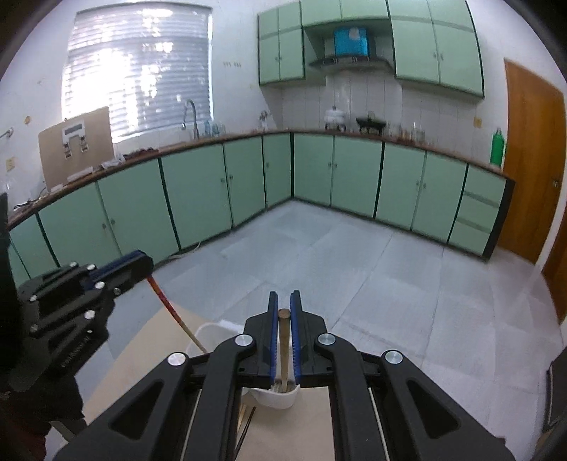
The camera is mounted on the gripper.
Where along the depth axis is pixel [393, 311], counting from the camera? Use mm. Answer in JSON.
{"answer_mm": 1026}
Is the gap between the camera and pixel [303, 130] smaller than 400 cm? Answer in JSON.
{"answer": true}
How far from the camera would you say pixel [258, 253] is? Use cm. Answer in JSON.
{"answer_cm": 153.2}
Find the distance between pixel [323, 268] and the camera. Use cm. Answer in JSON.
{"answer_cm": 136.9}
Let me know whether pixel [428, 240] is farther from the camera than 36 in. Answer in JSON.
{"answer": true}
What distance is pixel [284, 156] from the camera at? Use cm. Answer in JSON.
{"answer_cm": 206.5}
